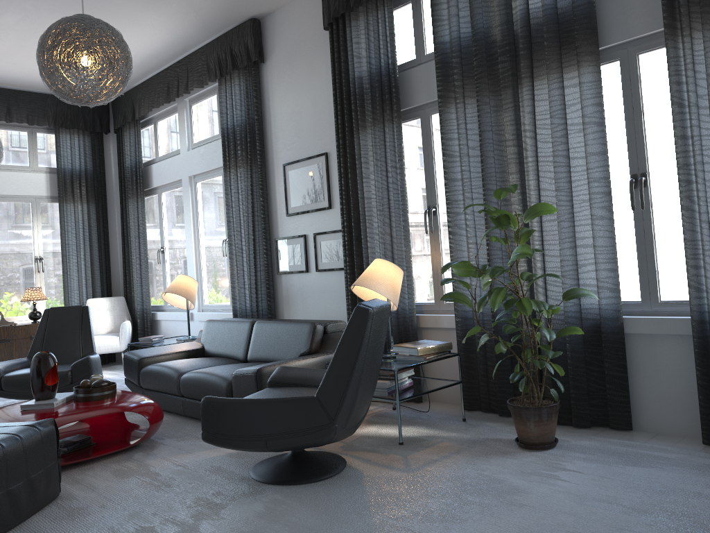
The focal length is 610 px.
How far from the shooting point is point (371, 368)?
2878 mm

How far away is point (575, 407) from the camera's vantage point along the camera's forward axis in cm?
340

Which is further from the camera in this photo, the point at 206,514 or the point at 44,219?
the point at 44,219

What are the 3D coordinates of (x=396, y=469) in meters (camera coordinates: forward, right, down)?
(2.93, 0.20, 1.09)

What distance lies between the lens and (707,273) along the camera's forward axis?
9.65 feet

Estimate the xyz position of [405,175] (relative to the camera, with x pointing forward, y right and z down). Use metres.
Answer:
(4.52, 0.37, -0.49)

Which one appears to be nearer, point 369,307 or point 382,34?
point 369,307

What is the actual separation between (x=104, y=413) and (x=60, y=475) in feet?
1.76

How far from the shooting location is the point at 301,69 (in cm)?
526

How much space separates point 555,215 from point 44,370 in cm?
309

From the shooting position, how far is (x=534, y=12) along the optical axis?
3595mm

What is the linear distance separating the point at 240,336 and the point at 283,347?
0.56m

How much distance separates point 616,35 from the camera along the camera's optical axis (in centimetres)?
333

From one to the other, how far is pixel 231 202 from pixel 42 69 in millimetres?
2628

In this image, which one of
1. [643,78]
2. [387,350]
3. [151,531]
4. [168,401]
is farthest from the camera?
[168,401]

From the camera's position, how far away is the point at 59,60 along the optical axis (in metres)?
3.32

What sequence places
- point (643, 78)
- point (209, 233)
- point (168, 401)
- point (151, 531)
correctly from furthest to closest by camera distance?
point (209, 233)
point (168, 401)
point (643, 78)
point (151, 531)

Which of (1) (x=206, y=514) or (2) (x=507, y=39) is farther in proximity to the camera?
(2) (x=507, y=39)

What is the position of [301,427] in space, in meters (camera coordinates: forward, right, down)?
(2.68, -0.23, 0.81)

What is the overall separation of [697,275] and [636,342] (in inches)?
20.3

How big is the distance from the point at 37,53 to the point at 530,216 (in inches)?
112

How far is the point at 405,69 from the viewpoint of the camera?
447 cm

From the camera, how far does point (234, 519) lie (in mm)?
2469
